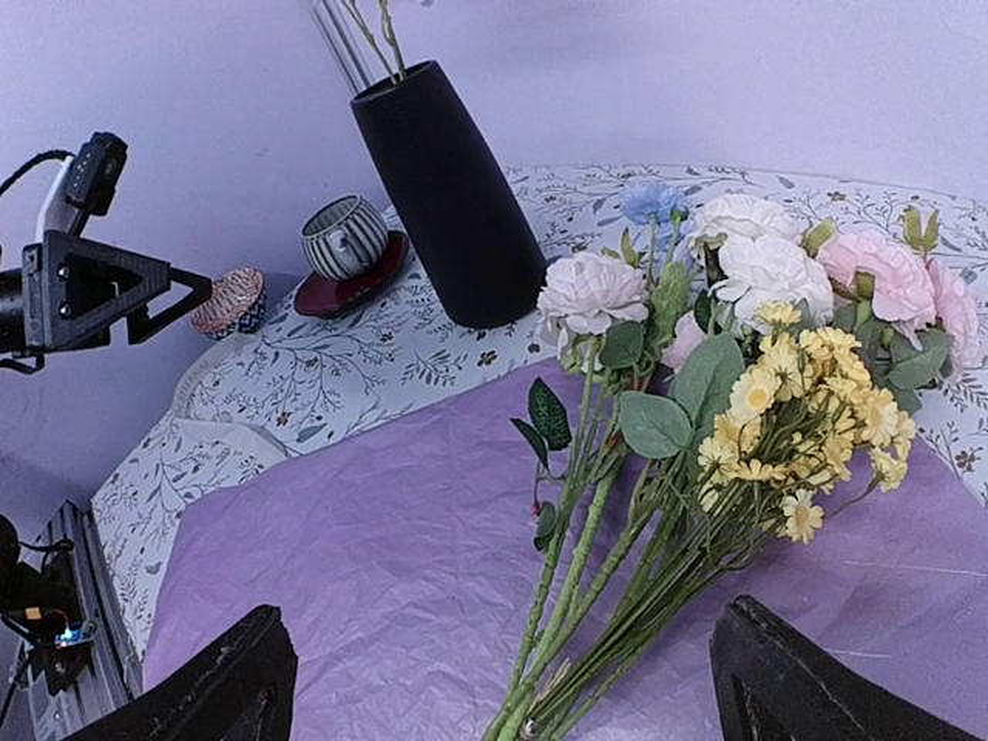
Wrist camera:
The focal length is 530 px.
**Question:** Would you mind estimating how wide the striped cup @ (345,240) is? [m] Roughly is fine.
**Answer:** 0.10

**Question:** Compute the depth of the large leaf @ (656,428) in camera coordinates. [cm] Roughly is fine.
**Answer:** 24

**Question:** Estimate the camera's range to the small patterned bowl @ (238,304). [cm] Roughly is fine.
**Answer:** 62

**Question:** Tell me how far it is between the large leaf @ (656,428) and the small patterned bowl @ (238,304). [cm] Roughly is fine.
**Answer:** 57

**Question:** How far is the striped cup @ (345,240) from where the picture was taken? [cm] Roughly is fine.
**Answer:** 53

